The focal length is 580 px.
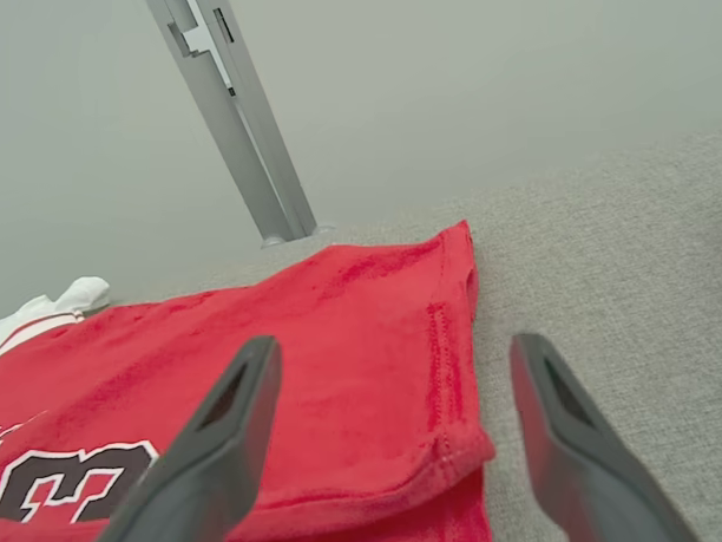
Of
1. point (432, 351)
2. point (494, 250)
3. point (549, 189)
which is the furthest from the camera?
point (549, 189)

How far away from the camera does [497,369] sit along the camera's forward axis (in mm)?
234

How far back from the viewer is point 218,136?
688 mm

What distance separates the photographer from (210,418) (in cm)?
8.7

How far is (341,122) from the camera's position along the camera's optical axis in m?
0.668

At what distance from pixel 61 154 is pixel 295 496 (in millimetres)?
652

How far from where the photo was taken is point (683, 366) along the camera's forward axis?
20.7 cm

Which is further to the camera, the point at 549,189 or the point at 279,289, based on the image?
the point at 549,189

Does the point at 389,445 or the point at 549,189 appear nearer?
the point at 389,445

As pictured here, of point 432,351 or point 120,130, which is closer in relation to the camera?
point 432,351

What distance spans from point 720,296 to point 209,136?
1.911 feet

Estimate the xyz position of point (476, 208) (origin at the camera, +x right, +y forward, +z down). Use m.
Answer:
(0.074, 0.373, -0.040)

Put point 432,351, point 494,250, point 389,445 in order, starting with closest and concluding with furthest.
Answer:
point 389,445
point 432,351
point 494,250

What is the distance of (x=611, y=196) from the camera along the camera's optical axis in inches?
12.93

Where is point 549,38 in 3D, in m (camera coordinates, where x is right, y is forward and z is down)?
(0.199, 0.620, -0.246)

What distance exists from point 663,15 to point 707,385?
1.802ft

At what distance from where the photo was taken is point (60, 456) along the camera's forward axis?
26.8 cm

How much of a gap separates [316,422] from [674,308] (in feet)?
0.500

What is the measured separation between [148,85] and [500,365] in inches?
22.46

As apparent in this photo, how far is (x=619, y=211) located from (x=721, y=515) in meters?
0.183

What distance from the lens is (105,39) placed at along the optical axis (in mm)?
633

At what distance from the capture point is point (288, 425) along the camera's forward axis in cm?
22.8

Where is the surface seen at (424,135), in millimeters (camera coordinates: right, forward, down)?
(73, 673, -155)
